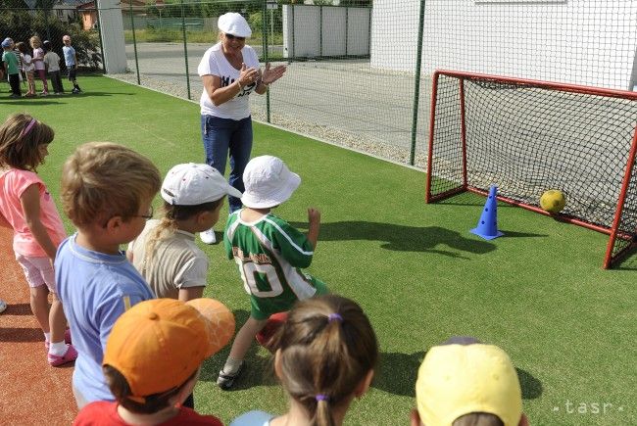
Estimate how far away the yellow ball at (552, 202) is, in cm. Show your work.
Opposite edges: (539, 201), (566, 201)
Actual span ≈ 28.2 cm
Span in the image = 566 - 539 = 27 px
Focal length ≈ 500 px
Distance from the camera = focal length * actual span / span in the image = 500 * 28.2 / 27 = 522.2 cm
